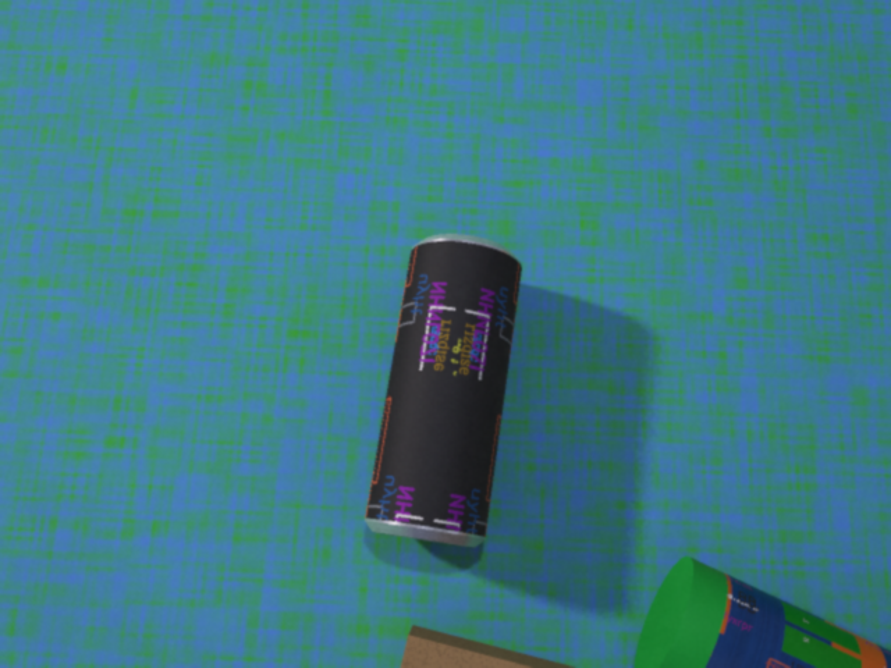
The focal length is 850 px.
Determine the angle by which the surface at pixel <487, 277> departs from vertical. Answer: 64 deg.
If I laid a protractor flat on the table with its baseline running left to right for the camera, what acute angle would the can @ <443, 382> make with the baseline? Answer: 81 deg.
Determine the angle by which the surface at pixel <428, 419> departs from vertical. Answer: 79 deg.
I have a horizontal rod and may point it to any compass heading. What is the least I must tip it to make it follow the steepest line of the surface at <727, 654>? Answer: 6 deg.
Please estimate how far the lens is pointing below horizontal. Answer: 76 deg.
